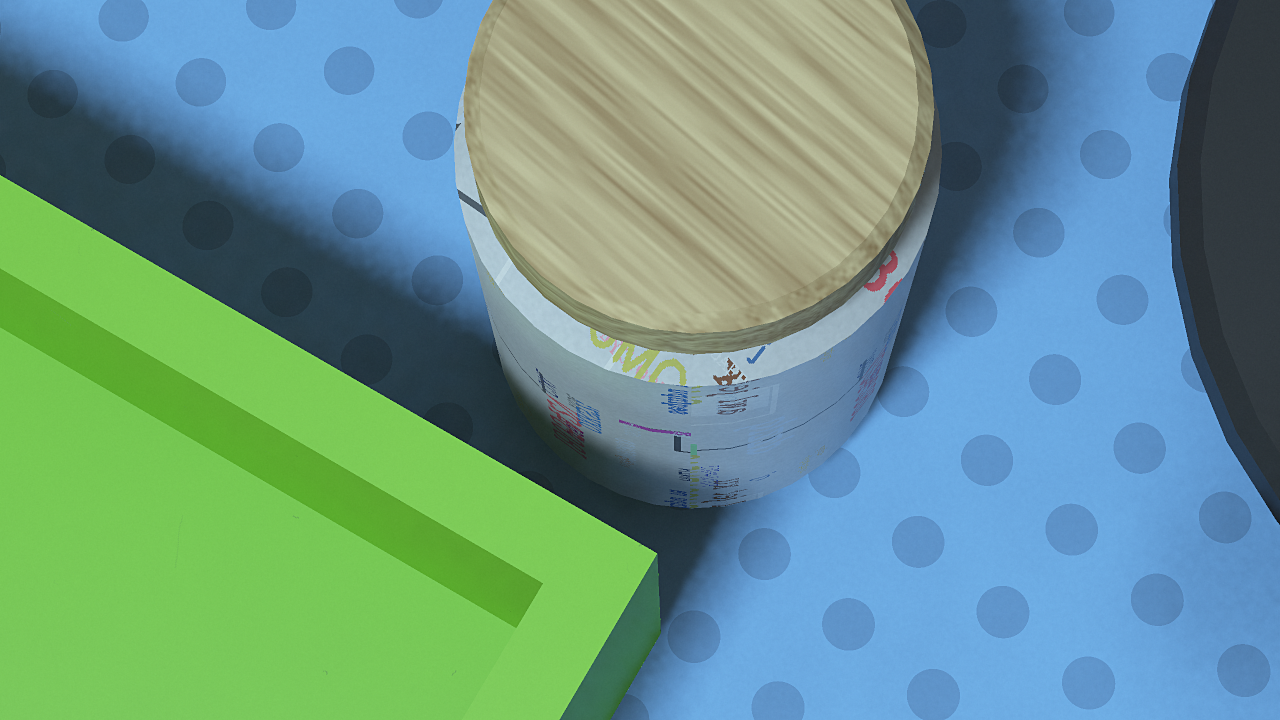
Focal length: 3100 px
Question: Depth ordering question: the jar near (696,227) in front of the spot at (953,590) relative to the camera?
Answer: Yes.

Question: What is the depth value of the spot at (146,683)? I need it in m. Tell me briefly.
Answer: Roughly 0.457 metres from the viewpoint.

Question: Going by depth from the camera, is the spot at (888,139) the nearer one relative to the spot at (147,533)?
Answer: Yes.

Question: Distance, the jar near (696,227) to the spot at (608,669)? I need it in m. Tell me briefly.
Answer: approx 0.077 metres

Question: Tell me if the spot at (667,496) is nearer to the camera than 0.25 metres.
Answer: No.

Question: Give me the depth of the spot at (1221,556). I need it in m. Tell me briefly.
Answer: Somewhere near 0.462 metres.

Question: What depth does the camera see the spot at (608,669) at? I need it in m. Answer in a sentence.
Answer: The spot at (608,669) sits about 0.410 metres away.

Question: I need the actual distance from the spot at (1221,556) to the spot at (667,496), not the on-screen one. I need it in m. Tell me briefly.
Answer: Estimated: 0.084 metres.

